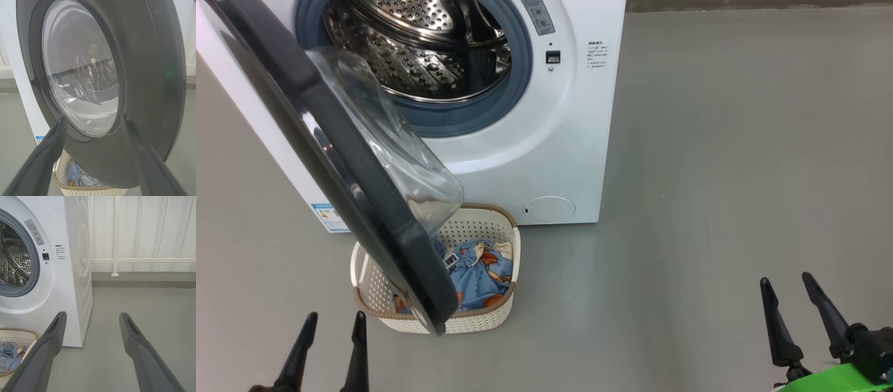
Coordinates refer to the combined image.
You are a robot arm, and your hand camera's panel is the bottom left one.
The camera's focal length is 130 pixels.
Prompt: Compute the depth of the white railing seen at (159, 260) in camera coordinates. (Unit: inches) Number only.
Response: 47.1

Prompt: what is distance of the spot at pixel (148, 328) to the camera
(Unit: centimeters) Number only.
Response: 76.9

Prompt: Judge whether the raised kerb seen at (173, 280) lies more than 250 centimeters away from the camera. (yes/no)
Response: no

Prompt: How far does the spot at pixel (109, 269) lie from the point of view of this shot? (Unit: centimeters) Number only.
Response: 132.2

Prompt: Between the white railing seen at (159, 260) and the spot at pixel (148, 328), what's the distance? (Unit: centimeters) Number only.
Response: 68.6

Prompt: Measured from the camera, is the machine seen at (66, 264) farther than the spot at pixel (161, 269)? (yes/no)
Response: no

